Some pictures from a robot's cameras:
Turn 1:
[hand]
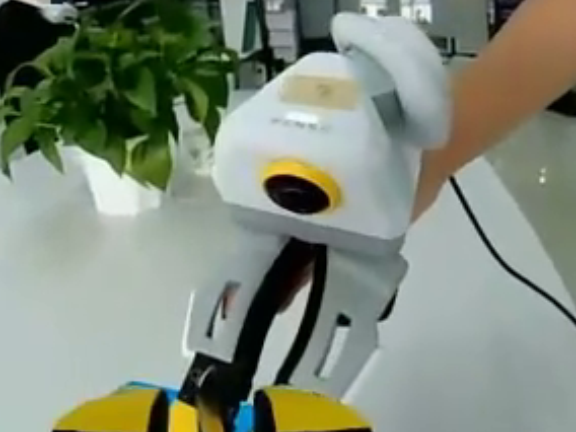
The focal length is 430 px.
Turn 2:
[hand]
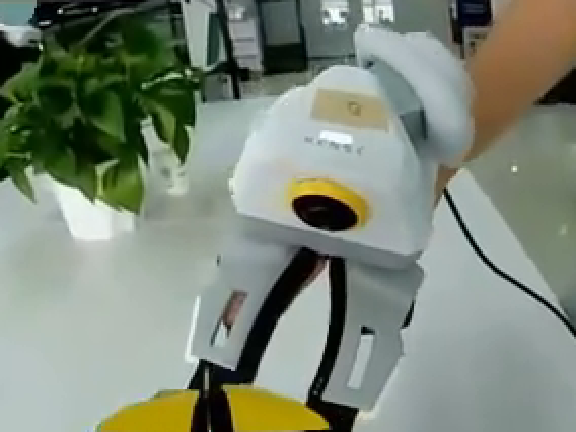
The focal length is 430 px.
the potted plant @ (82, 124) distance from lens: 50.3 centimetres.
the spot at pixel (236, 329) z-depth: 17.1 centimetres.
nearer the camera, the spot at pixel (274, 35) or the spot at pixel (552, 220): The spot at pixel (552, 220).
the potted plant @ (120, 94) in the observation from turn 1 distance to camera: 49.8 centimetres.
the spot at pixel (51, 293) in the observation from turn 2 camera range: 49.7 centimetres.
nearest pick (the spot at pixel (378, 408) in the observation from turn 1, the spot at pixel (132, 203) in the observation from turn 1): The spot at pixel (378, 408) in the observation from turn 1.
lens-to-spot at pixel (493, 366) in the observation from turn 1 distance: 32.9 centimetres.
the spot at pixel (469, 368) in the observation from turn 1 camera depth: 33.2 centimetres.
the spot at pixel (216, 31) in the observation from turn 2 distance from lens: 181.7 centimetres.
